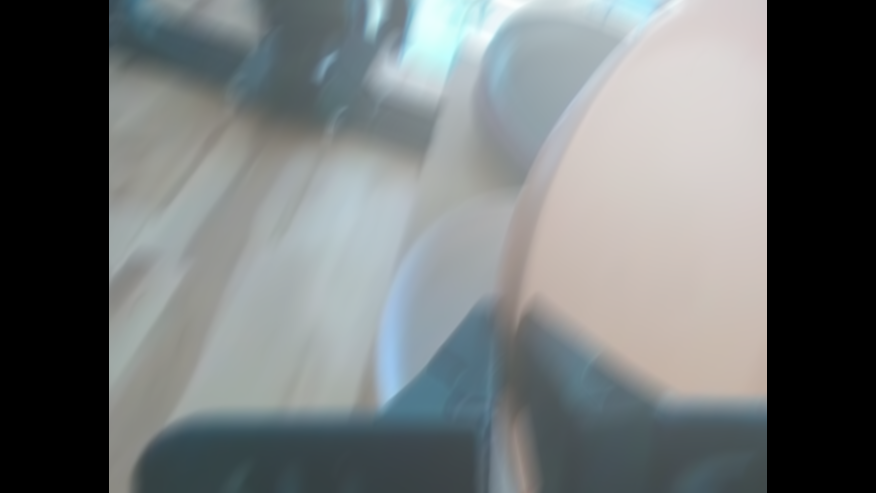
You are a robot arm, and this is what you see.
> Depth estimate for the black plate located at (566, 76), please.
Maybe 34.3 centimetres.
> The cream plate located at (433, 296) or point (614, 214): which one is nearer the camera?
Point (614, 214), I think.
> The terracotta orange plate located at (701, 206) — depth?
Around 15.1 centimetres.
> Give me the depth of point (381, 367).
It's about 17.9 centimetres away.
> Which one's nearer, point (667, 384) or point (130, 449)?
Going with point (667, 384).
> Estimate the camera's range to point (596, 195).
The camera is 12.7 centimetres from point (596, 195).
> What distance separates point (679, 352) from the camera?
Estimated at 15.5 centimetres.
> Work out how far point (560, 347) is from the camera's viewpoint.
About 7.9 centimetres.
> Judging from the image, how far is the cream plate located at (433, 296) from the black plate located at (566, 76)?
Around 21.8 centimetres.
